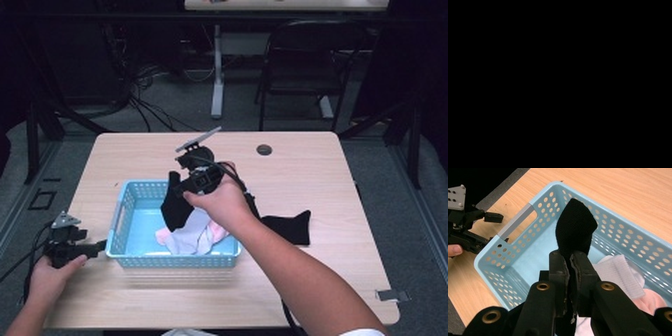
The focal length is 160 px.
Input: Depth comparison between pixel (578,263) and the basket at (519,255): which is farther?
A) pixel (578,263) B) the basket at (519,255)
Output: B)
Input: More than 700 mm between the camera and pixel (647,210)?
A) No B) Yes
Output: A)
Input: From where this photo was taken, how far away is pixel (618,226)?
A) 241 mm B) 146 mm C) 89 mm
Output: A)
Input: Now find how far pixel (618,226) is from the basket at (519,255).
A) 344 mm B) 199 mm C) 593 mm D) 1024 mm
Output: B)
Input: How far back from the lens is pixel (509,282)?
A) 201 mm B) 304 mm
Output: B)
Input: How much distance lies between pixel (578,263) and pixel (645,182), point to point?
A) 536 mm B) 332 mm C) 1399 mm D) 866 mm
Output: B)
